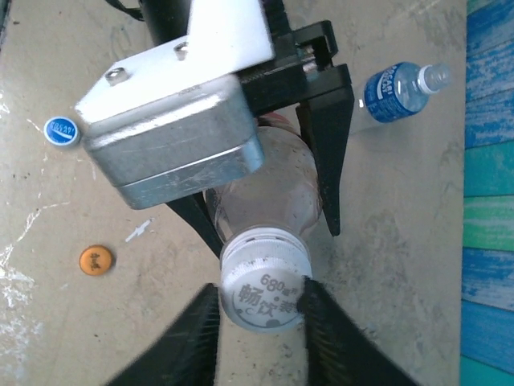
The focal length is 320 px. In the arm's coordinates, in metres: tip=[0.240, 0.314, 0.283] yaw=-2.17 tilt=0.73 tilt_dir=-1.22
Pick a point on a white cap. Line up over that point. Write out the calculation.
White cap: pixel (265, 289)
Spot straight below the gripper: (257, 296)
Gap right in the image ≈ 0.002 m
Gap up in the image ≈ 0.002 m
Image right, in the arm's axes = (cos(yaw), sin(yaw)) = (cos(-2.17), sin(-2.17)) = (-0.564, -0.826)
Image up, in the arm's axes = (-sin(yaw), cos(yaw)) = (0.826, -0.564)
Move = gap right × image right + gap up × image up = 0.002 × (-0.564, -0.826) + 0.002 × (0.826, -0.564) = (0.001, -0.003) m
New position = tip + move = (0.240, 0.314) + (0.001, -0.003) = (0.241, 0.311) m
Length of the move = √(0.001² + (-0.003)²) = 0.003 m
Lined up to begin with (within 0.02 m)? 0.003 < 0.02, so yes
